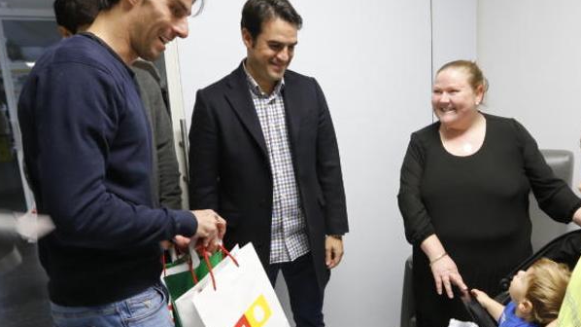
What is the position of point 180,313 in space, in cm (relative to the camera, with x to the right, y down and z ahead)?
(-23, 32, 94)

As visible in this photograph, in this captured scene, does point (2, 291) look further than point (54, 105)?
Yes

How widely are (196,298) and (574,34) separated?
2101mm

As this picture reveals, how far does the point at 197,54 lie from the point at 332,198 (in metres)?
0.79

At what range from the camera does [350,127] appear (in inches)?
81.2

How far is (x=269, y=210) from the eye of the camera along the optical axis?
1494 millimetres

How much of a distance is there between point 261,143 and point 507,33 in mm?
1683

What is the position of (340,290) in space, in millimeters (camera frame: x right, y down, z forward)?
(264, 651, 2143)

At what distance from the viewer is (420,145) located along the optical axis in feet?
4.86

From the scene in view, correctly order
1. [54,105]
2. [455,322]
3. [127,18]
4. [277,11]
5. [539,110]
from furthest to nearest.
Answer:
[539,110] > [277,11] > [455,322] > [127,18] > [54,105]

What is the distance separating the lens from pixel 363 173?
2.12 meters

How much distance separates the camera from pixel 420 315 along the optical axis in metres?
1.53

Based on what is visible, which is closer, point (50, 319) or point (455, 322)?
point (455, 322)

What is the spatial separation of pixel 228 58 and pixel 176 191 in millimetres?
584

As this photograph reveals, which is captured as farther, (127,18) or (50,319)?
(50,319)

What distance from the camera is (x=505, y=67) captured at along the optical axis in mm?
2274

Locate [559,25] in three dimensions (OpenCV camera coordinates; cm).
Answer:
(137, -70, 197)

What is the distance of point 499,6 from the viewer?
2.25 meters

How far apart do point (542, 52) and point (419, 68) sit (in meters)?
0.65

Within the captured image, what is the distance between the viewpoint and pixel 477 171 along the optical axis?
1.34 meters

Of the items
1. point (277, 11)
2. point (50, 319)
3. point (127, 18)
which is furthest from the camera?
point (50, 319)

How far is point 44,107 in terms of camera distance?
770 millimetres

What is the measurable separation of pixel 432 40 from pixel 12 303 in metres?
3.25
